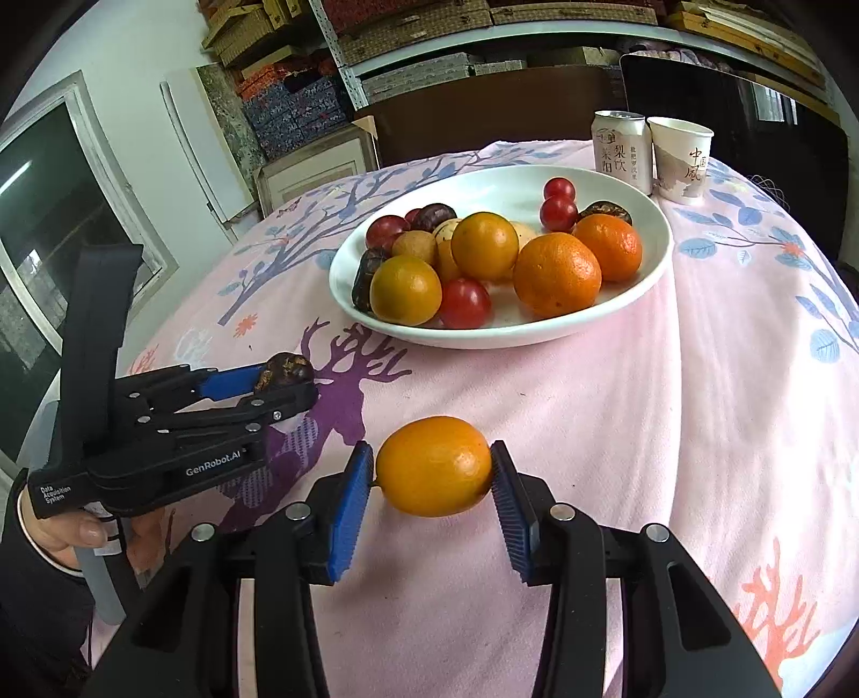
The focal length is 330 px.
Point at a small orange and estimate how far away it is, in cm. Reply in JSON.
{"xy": [434, 466], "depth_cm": 10.2}
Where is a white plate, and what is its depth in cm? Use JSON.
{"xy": [618, 306], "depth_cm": 13.4}
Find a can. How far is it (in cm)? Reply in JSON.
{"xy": [618, 147], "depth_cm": 22.6}
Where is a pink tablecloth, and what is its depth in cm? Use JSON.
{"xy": [645, 429], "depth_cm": 12.5}
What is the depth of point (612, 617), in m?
0.080
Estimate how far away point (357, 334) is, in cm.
22.9
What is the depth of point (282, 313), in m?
0.283
